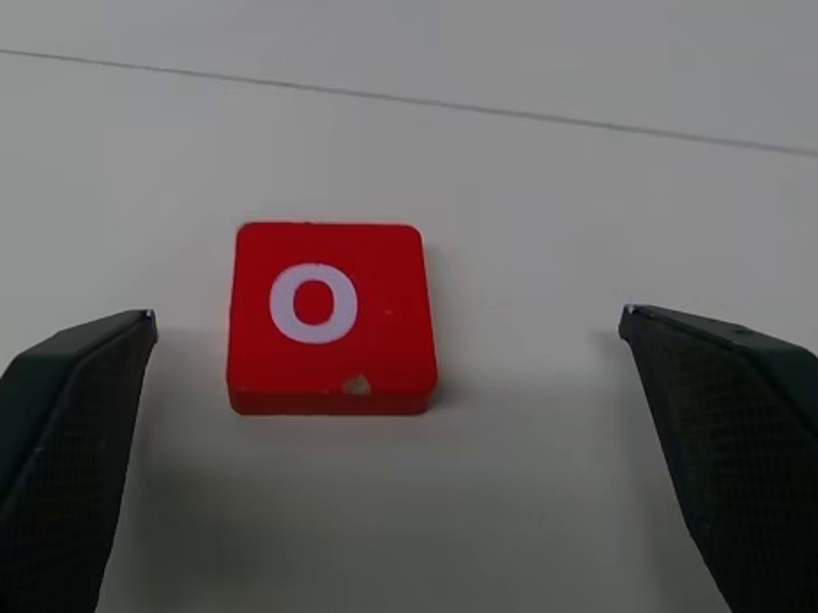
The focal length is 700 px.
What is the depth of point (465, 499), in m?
0.110
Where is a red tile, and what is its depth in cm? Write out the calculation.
Location: (333, 317)
Opposite edges: (230, 318), (430, 318)
Apparent size = 430 - 230 = 200 px
Actual size ≈ 3.1 cm
Depth = focal length × actual size / apparent size = 700 × 3.1 / 200 = 10.8 cm
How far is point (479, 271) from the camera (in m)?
0.133
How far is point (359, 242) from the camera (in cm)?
11.5
